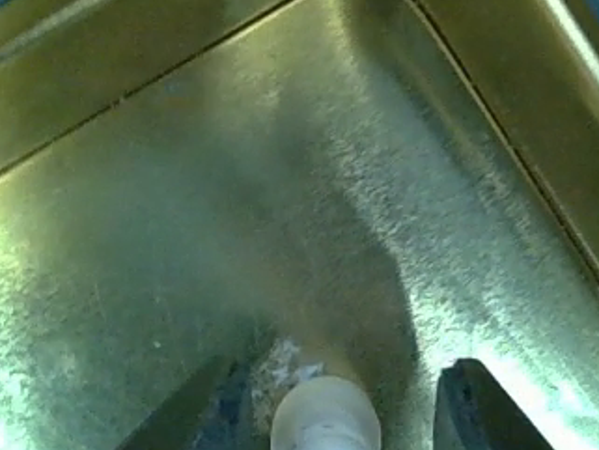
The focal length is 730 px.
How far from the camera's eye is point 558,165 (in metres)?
0.097

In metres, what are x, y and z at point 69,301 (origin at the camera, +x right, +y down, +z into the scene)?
(-0.034, 0.011, 0.114)

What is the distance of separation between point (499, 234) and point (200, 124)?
4.9cm

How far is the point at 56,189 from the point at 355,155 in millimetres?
46

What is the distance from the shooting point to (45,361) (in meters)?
0.114

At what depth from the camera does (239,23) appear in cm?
11.0

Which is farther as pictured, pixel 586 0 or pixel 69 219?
pixel 69 219

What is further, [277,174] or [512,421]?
[277,174]

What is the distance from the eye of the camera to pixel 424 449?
4.45 inches

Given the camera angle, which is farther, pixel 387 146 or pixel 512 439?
pixel 387 146

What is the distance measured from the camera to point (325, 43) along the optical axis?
113 mm

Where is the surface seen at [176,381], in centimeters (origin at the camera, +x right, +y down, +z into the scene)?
(-1.8, 2.3, 11.4)

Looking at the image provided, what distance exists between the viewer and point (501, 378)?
0.113 m

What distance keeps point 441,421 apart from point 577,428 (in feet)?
0.102

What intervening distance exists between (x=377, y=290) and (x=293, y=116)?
0.030 m

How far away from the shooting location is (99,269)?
0.373 feet

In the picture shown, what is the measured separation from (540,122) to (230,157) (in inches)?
1.84

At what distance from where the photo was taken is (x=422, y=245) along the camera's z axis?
11.3cm

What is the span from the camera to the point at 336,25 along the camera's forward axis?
0.113m

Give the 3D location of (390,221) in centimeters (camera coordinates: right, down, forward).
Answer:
(1.4, -0.1, 11.3)

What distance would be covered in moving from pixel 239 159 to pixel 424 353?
41 mm
